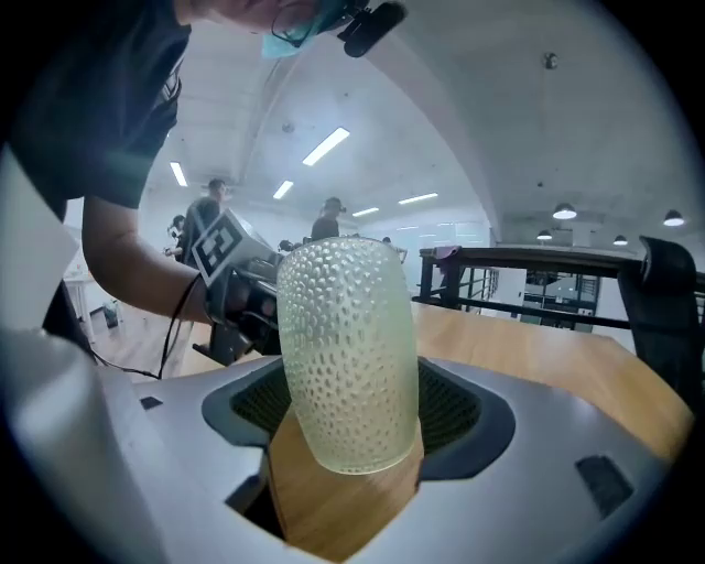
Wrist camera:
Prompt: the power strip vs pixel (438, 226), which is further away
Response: power strip not visible

Prompt: So how far away from us is the cup in this picture?
Response: 6.2 cm

Prompt: How far apart are pixel (241, 289) and pixel (333, 282) in real space, point to point?
Response: 11.5 cm

